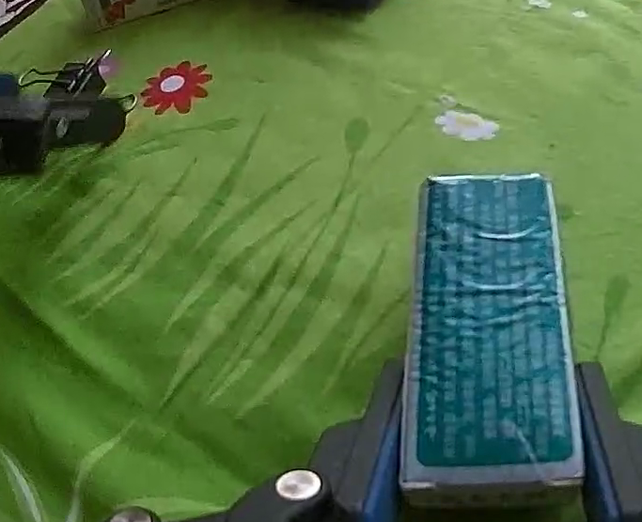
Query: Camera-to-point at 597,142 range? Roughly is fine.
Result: Roughly 17 centimetres.
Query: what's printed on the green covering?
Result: It has flowers, including a red one and a white one, plus darker green leaf or grass shapes.
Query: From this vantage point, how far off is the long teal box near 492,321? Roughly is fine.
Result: Roughly 10 centimetres.
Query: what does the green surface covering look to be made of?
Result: It looks like fabric, with soft folds in it.
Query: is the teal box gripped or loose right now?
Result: Gripped between the jaws
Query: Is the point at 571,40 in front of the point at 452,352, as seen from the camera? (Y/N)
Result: N.
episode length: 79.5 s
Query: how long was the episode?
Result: The episode was 79.5 s long.
